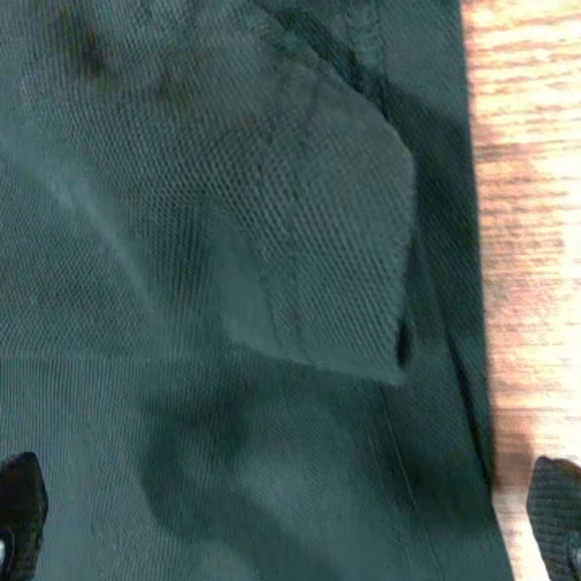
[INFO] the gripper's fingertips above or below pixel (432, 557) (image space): Above.
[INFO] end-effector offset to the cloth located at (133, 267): Left by 33 mm; up by 31 mm; forward by 26 mm.
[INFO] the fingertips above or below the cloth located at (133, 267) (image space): Below.
